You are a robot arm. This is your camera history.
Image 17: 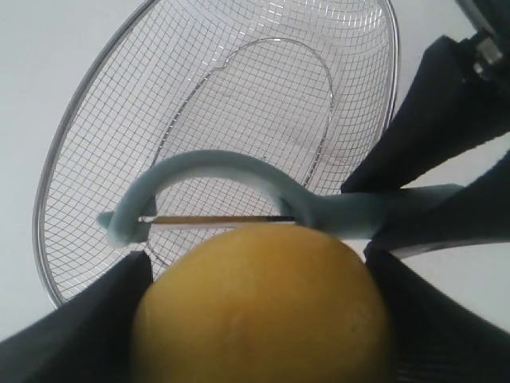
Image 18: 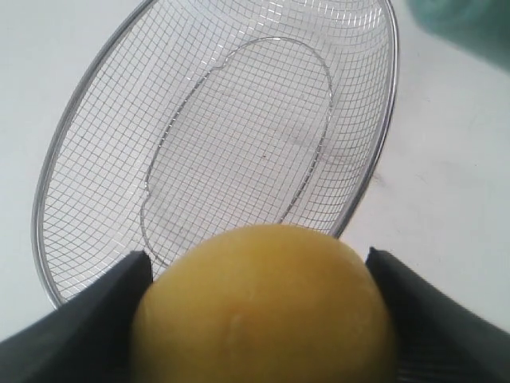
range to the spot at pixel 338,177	0.29m.
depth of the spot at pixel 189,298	0.09m.
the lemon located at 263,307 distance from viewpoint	0.08m.
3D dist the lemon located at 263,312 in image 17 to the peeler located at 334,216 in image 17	0.06m.
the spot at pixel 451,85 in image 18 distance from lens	0.30m.
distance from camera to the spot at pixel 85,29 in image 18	0.40m.
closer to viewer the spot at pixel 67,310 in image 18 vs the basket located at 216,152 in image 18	The spot at pixel 67,310 in image 18.
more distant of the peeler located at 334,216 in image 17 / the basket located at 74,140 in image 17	The basket.
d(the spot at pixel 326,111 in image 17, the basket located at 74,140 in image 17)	0.19m.
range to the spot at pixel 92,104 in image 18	0.29m.
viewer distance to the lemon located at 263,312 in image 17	0.08m.
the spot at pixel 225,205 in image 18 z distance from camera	0.30m.
